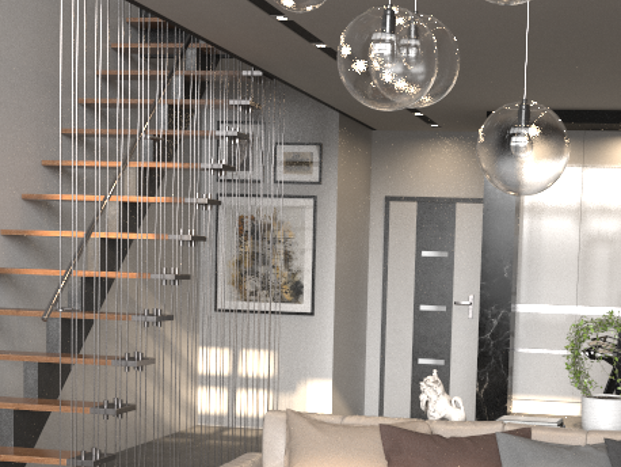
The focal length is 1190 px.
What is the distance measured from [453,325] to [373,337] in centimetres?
77

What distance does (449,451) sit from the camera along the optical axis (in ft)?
14.0

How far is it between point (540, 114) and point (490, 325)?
257 inches

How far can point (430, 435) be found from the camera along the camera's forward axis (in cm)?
444

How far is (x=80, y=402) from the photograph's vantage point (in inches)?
243

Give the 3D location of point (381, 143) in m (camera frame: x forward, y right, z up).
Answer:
(11.08, 0.66, 0.81)

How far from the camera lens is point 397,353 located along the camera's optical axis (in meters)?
11.0

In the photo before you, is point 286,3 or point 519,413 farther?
point 519,413

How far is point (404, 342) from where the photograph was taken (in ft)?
35.9

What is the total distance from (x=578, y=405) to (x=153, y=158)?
4.04 meters

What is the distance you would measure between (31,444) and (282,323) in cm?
399

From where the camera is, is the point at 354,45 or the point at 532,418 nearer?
the point at 354,45

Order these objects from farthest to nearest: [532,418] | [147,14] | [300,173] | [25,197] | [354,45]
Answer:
[300,173] > [147,14] > [25,197] > [532,418] > [354,45]

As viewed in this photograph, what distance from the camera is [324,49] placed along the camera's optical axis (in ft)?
23.4

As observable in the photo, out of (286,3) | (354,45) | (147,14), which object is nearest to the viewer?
(354,45)

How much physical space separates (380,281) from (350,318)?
719mm

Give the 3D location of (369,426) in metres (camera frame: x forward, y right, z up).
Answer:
(4.50, 0.22, -0.74)

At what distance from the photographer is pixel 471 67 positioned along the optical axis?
7436 millimetres

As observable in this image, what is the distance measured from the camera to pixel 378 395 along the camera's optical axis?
11011mm

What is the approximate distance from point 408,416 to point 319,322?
1580 millimetres

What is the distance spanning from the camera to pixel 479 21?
6.07 meters

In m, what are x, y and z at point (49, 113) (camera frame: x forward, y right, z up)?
(7.79, -1.62, 0.73)
